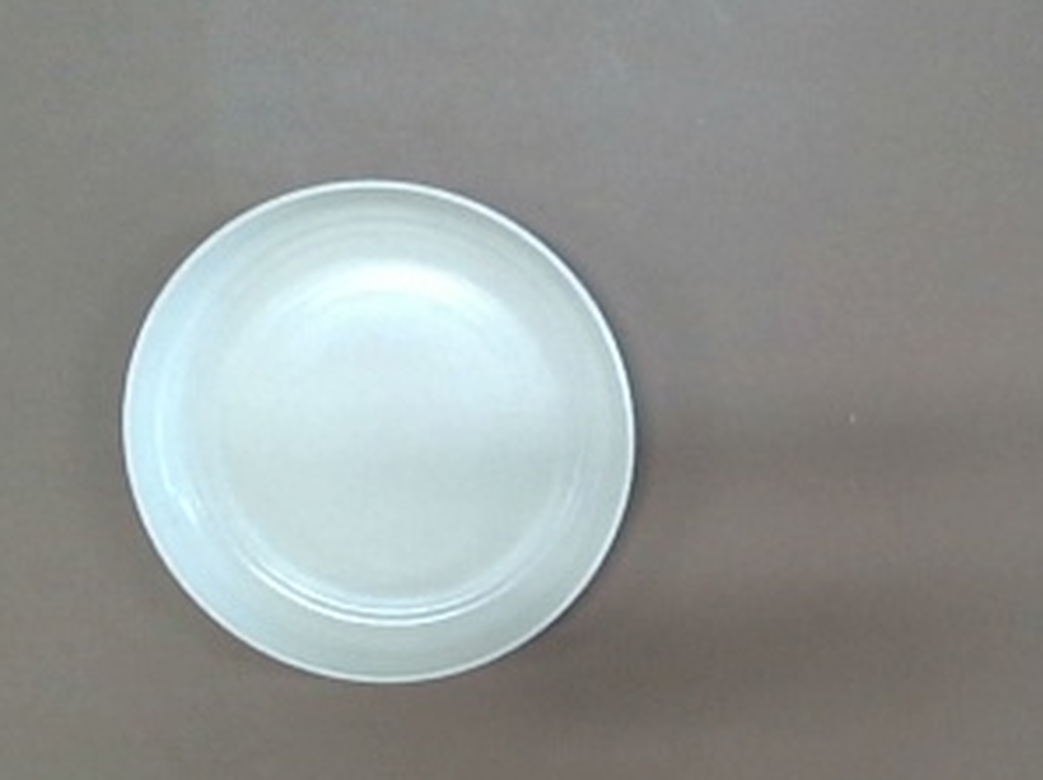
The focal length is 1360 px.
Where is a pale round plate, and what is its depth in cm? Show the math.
Pixel: (379, 400)
Endpoints: (124, 431), (631, 431)
Span in pixels = 631 − 124 = 507 px
Real span ≈ 19.8 cm
Depth = focal length × real span / span in pixels = 1360 × 19.8 / 507 = 53.1 cm
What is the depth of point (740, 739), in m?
0.56
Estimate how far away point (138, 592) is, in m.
0.56
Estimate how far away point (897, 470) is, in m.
0.54
